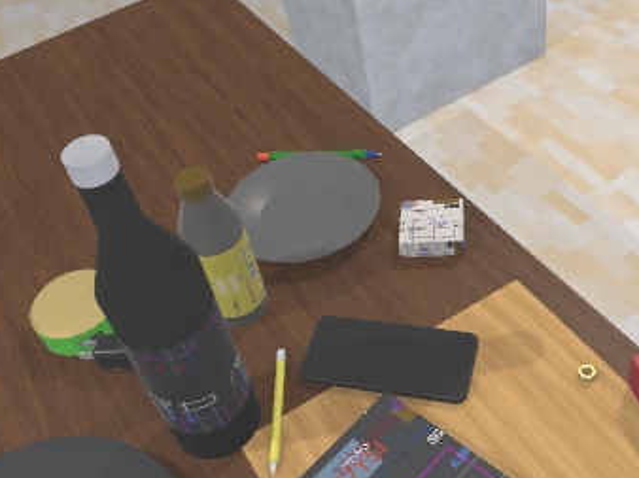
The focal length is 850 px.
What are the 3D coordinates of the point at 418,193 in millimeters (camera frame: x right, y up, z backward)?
(104, 47, -887)

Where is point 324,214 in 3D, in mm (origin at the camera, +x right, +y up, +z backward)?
(5, 25, -884)

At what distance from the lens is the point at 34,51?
1229mm

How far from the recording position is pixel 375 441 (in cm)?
65.4

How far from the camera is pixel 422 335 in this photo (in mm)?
745

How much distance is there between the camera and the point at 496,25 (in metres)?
1.952

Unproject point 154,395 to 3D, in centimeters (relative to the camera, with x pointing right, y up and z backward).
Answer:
(-12.6, -12.0, -65.6)

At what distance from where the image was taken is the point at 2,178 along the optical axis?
1.032 meters

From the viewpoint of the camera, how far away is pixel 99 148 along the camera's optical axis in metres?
0.522

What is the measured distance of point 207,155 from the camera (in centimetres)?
99.4

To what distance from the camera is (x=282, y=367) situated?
2.464 feet

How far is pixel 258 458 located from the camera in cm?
69.9
